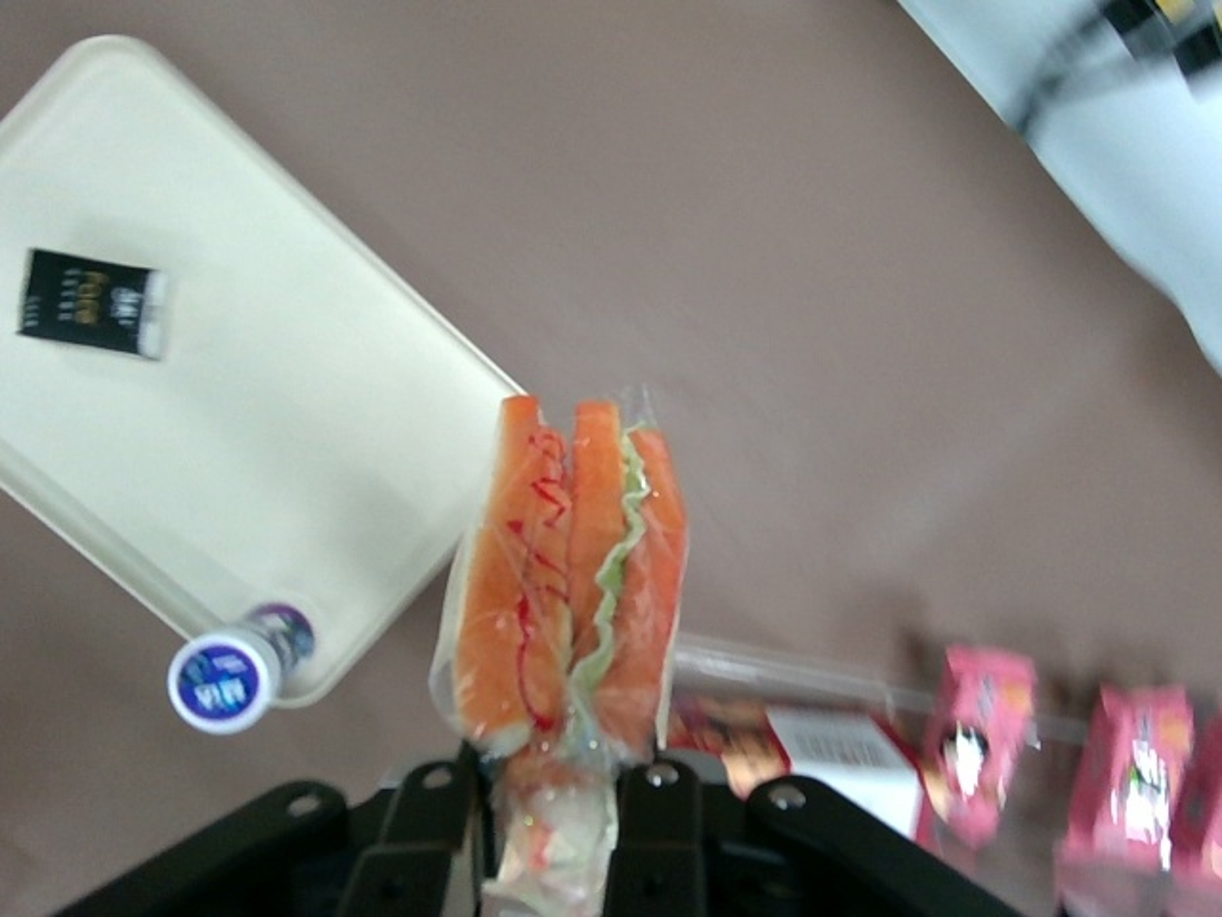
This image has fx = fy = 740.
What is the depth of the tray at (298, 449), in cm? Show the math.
Actual size: about 27.3 cm
Opposite edges: (53, 527), (336, 220)
Size in the image = sqrt((336 - 53)^2 + (527 - 220)^2) = 418 px
Distance from the camera = focal length * actual size / size in the image = 740 * 27.3 / 418 = 48.3 cm
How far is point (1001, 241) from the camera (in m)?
0.515
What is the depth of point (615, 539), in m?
0.152
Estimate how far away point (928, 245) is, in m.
0.511
